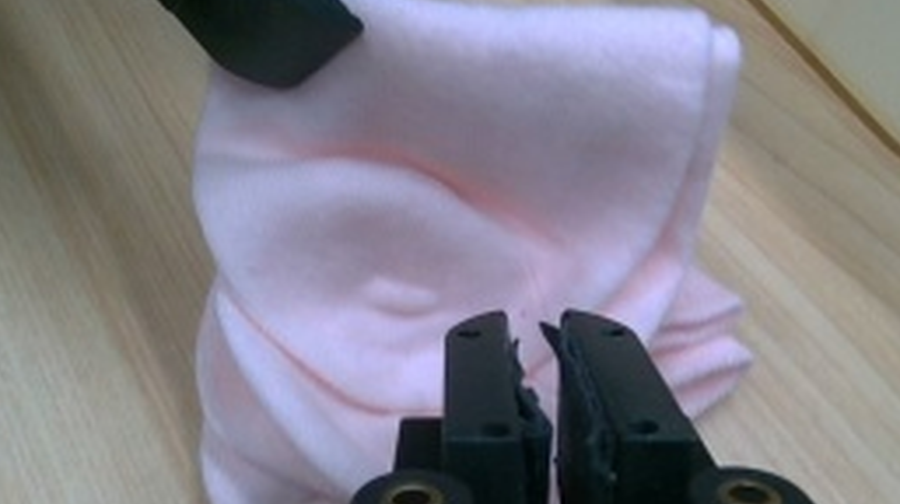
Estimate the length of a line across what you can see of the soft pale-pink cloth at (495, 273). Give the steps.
Actual span ≈ 7.2 cm
Endpoints: (216, 283), (692, 267)
Span in pixels = √((692 - 216)² + (283 - 267)²) = 476 px
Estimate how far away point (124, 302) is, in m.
0.14
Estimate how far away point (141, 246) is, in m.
0.15
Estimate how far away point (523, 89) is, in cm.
9.6
